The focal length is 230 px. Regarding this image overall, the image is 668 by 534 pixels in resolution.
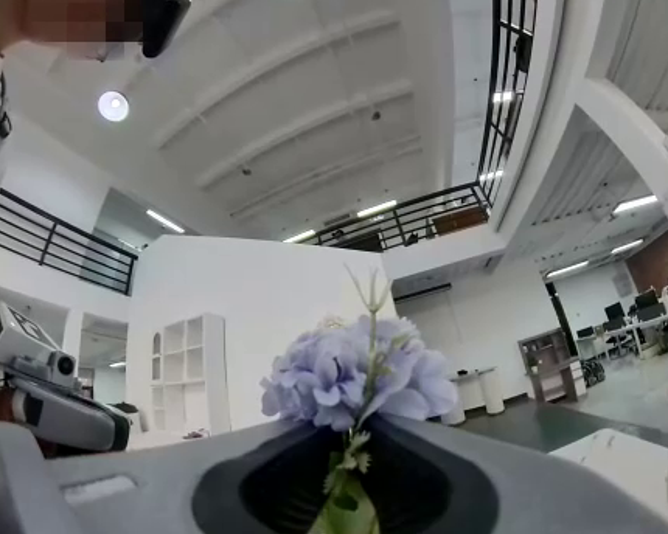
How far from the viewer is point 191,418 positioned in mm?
1986

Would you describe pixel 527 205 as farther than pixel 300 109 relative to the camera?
No

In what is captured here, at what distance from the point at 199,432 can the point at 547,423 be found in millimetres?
4058

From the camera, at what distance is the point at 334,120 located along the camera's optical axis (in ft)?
16.528

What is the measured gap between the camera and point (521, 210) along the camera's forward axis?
2308 millimetres

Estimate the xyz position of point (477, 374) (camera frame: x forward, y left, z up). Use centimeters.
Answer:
(332.2, -244.9, -178.9)

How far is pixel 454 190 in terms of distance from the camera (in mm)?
3718

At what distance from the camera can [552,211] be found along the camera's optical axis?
2.674m

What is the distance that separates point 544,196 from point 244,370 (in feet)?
11.716

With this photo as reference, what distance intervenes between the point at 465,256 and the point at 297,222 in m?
5.705

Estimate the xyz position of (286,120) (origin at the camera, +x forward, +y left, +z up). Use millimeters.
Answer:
(4950, 1076, 3319)

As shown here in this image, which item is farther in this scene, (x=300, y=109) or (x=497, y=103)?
(x=300, y=109)

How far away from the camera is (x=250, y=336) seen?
2.149m

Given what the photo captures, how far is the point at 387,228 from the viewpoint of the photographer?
399.5cm

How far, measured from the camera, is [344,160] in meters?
6.015

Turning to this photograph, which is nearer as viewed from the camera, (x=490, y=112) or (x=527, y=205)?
(x=527, y=205)

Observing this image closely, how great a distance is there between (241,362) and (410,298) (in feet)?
10.551
